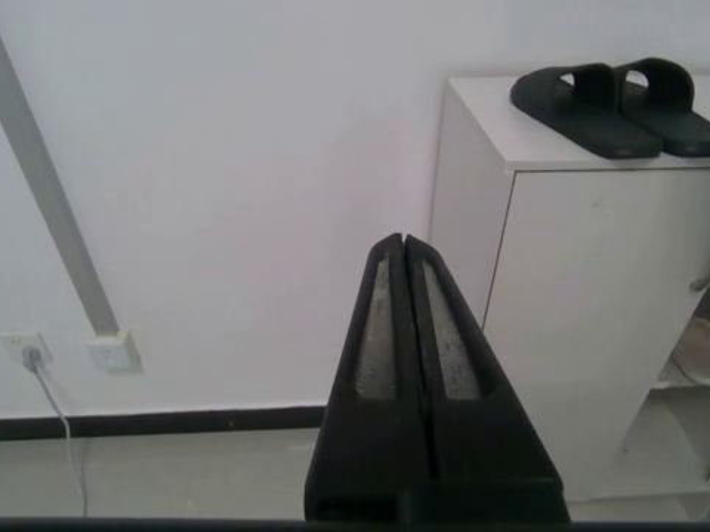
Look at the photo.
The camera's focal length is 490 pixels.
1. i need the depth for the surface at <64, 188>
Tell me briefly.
Maybe 73.2 centimeters.
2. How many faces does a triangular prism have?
A triangular prism has five faces.
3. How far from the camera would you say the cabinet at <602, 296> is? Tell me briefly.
Approximately 55.2 centimeters.
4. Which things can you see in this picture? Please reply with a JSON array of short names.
["gripper", "slippers", "cabinet", "wall", "wall socket", "plug", "cable", "skirting board", "floor"]
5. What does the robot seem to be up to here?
It may be getting ready to pick something up, but its gripper is closed and no task is clearly under way.
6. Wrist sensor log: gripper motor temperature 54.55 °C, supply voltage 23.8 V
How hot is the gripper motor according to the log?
54.55 °C
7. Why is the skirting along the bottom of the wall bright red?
It isn't red; it's black.
